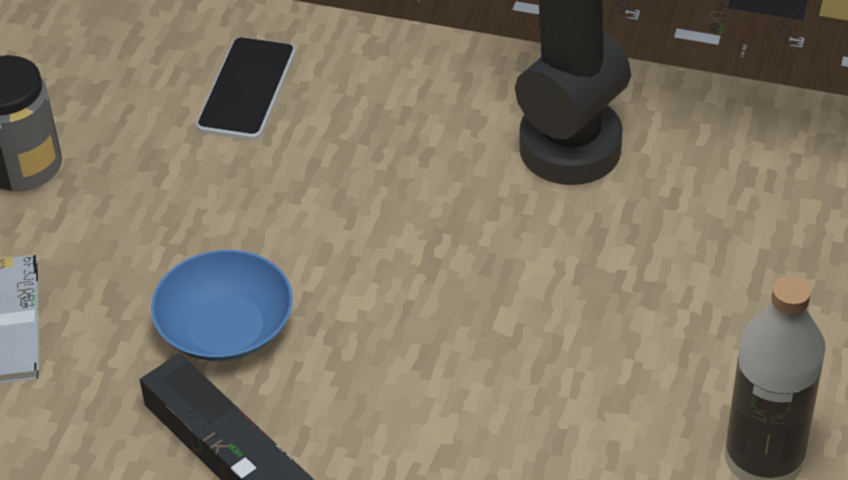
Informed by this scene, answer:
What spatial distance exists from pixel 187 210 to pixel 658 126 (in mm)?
482

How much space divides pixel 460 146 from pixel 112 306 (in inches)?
15.30

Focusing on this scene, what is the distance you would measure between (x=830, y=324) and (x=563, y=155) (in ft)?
1.008

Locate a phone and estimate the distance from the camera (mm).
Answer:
(246, 88), 2076 mm

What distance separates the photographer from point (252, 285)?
1.885 m

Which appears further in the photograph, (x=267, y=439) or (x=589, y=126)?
(x=589, y=126)

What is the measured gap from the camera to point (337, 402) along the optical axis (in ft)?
5.918

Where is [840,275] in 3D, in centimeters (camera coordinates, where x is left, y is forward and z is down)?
(-39.2, 189.2, 3.3)

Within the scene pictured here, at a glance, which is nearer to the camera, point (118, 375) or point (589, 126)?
point (118, 375)

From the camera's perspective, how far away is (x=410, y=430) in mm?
1780

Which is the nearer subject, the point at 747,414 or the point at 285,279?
the point at 747,414

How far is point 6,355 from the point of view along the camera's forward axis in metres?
1.835

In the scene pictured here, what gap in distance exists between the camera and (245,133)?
6.663ft

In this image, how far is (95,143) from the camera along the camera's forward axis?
2.038 metres

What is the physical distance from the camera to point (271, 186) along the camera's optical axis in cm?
199.0

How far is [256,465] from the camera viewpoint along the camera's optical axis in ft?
5.608

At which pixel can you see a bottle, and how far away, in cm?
[775,387], 162.8 cm

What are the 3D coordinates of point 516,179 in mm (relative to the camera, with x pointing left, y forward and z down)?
(-92, 1988, -60)

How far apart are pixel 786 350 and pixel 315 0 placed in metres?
1.830
